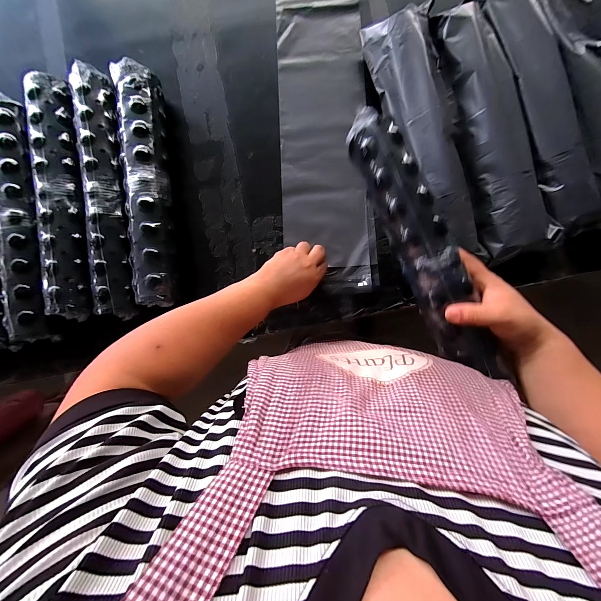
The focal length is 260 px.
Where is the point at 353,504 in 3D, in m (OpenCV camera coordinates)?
(0.033, 0.128, 0.166)

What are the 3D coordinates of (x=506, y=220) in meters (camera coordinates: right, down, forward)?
(0.314, -0.122, 0.403)

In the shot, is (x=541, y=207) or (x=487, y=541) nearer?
(x=487, y=541)

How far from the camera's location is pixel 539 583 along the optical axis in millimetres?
141

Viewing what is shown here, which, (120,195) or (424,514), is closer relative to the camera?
(424,514)

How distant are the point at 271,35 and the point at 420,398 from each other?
659 millimetres

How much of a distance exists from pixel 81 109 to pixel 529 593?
0.718 meters

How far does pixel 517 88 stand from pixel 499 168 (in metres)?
0.127

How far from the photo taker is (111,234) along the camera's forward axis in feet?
1.415

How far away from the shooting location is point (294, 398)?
234 mm

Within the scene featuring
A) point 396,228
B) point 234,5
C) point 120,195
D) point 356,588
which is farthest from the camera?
point 234,5

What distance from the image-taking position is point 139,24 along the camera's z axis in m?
0.516

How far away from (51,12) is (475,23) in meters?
0.782

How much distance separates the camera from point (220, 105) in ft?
1.630

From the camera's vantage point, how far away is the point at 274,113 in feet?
1.611

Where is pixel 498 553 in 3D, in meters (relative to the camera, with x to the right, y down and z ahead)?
(0.112, 0.143, 0.150)

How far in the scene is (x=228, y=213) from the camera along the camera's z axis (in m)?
0.489

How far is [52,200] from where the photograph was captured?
1.400ft

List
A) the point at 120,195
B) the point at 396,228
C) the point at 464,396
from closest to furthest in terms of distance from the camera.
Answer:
the point at 464,396, the point at 396,228, the point at 120,195

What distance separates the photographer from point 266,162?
48.9 centimetres

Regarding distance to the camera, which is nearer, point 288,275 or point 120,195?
point 288,275

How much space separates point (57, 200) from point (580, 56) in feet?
2.821

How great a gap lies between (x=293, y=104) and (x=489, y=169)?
1.166 ft
